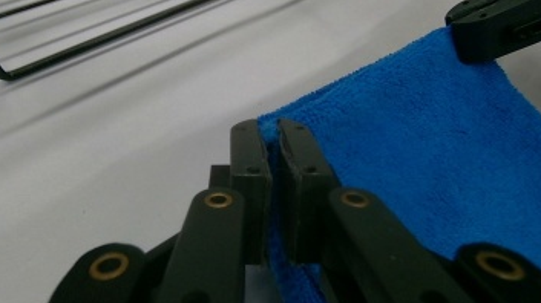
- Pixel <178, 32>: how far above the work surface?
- Around 0.0 centimeters
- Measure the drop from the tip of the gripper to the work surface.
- Around 3.2 centimeters
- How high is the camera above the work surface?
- Around 12.8 centimeters
